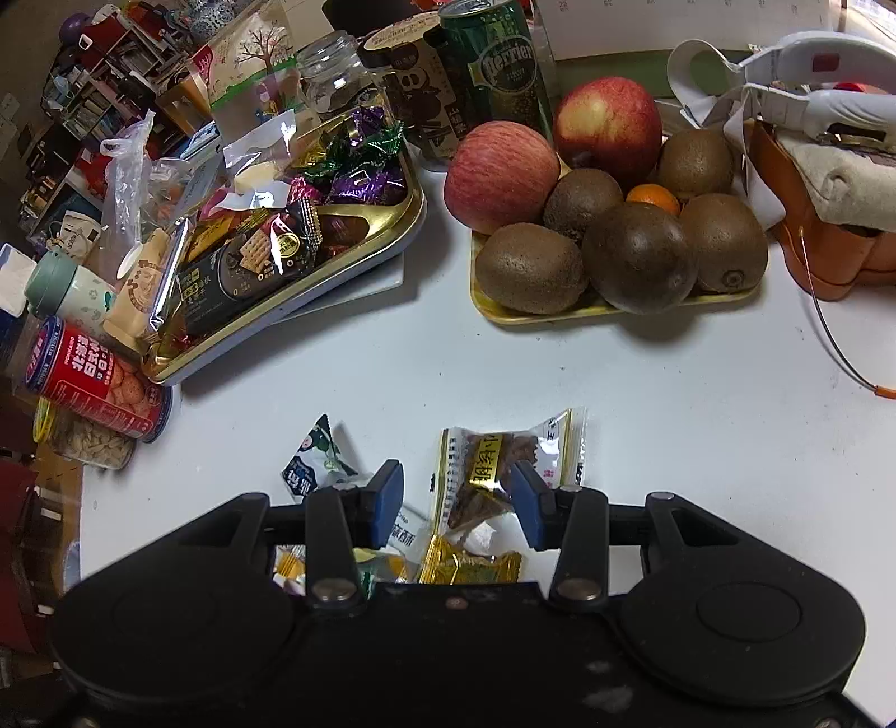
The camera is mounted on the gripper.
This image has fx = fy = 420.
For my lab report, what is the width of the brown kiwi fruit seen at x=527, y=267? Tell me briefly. My estimate is 6 centimeters.
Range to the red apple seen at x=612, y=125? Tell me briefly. Its depth is about 21 centimeters.
